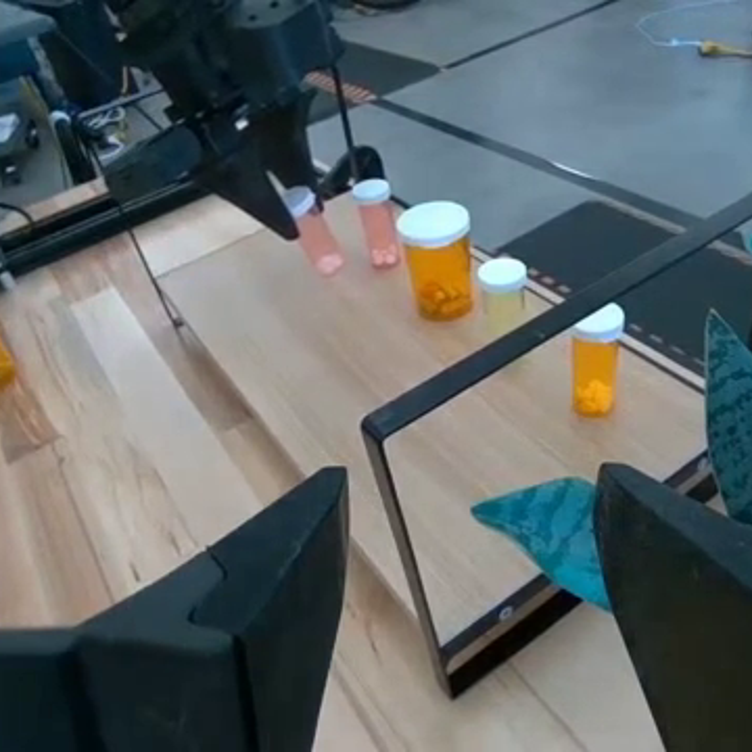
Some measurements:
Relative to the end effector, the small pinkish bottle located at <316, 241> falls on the left.
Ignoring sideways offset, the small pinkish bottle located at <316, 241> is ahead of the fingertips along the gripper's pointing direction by 0.39 metres.
